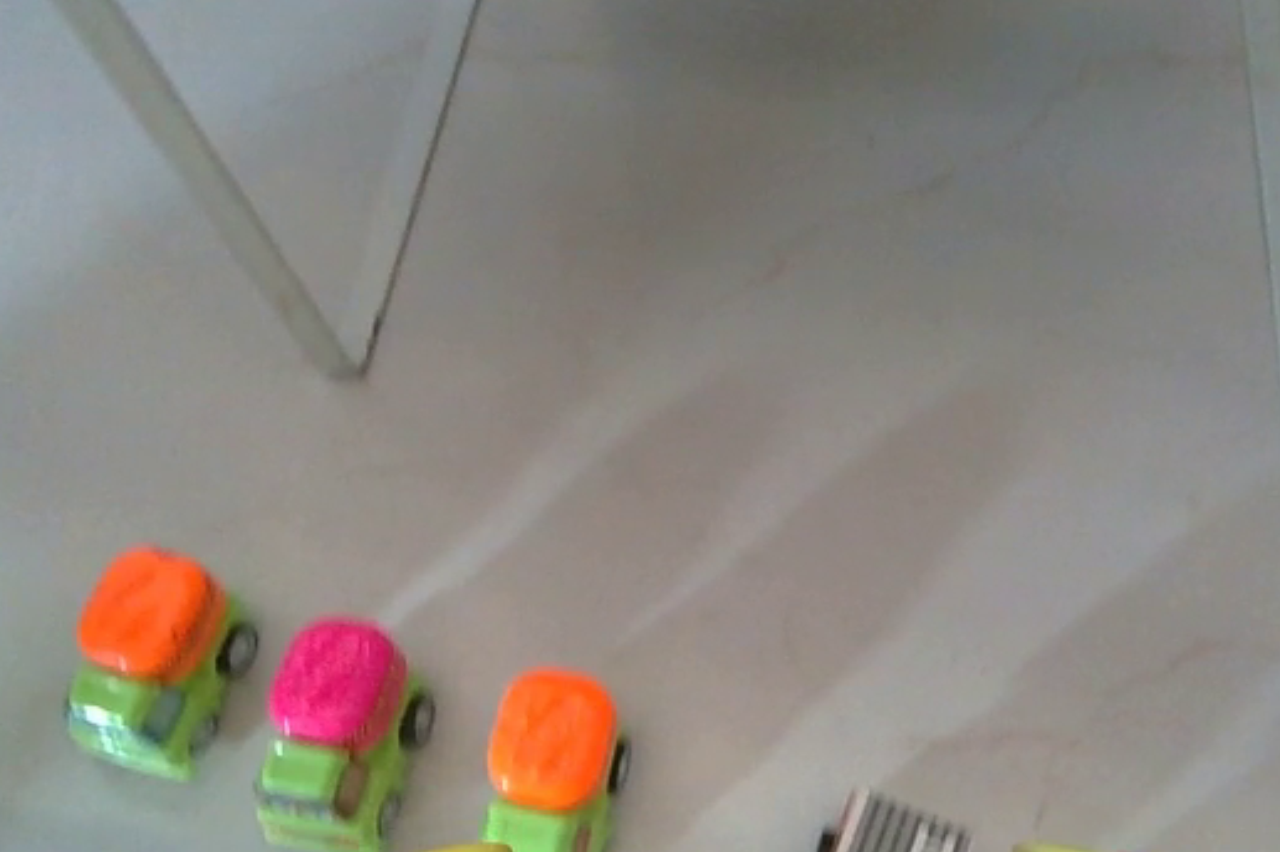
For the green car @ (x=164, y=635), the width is 4 centimetres.
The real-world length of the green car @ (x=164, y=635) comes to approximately 5 centimetres.
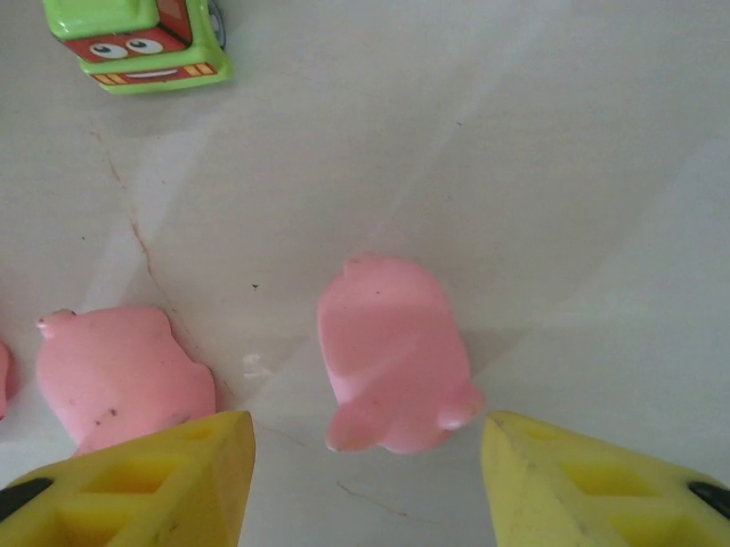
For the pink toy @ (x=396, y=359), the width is 3 centimetres.
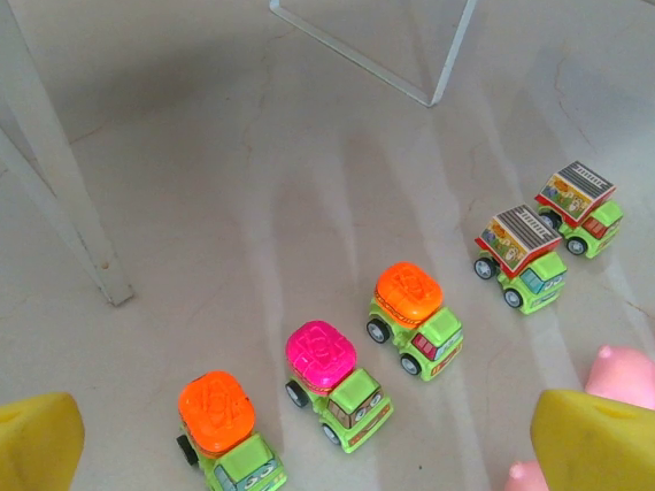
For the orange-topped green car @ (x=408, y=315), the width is 4 centimetres.
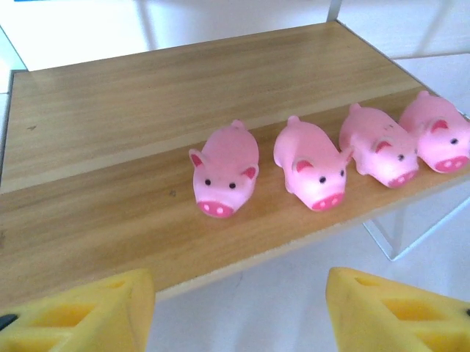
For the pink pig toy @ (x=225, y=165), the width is 4 centimetres.
